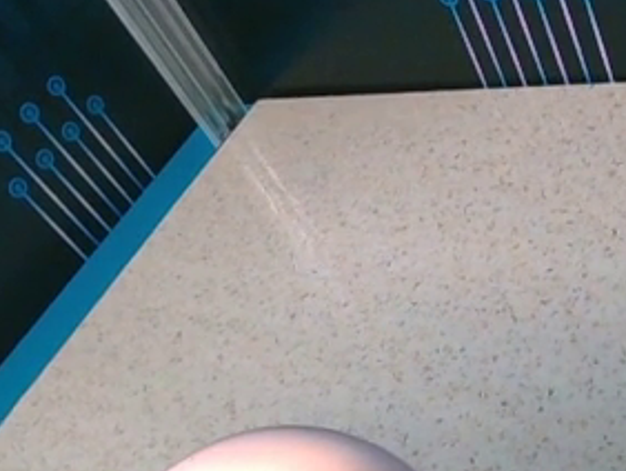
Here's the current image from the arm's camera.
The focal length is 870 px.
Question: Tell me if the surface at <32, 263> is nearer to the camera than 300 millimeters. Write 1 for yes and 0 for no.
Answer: 0

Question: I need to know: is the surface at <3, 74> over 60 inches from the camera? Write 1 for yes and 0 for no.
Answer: 0

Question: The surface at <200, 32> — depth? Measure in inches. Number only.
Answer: 34.4

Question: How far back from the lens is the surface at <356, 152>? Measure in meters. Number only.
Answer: 0.733

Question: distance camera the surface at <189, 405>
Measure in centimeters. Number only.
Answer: 60.8

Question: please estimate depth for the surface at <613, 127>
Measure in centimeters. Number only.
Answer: 59.6

